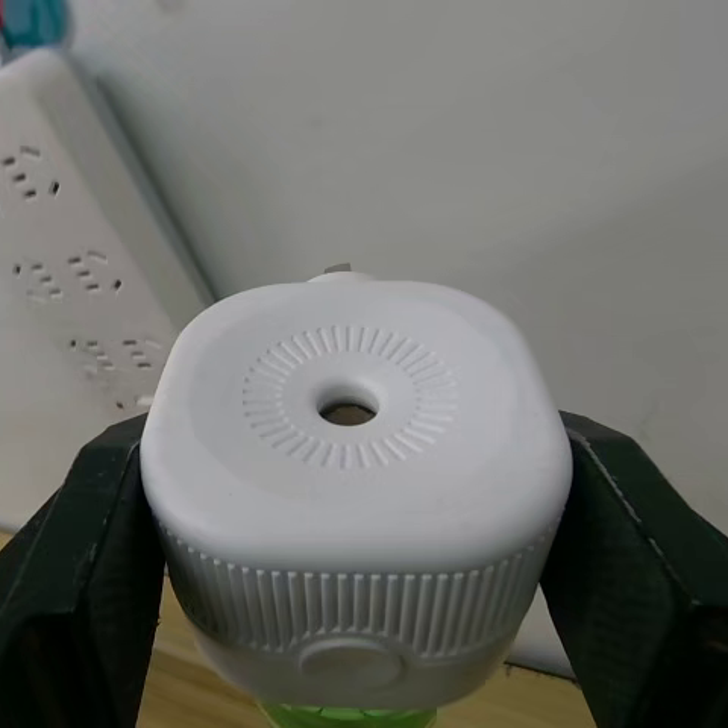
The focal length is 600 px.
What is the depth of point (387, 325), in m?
0.09
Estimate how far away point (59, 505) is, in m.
0.07
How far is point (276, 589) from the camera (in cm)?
6.7
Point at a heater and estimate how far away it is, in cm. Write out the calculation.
Pixel: (351, 457)
Endpoints: (147, 500), (566, 500)
Span in the image = 566 − 147 = 419 px
Actual span ≈ 4.9 cm
Depth = focal length × actual span / span in the image = 600 × 4.9 / 419 = 7.0 cm
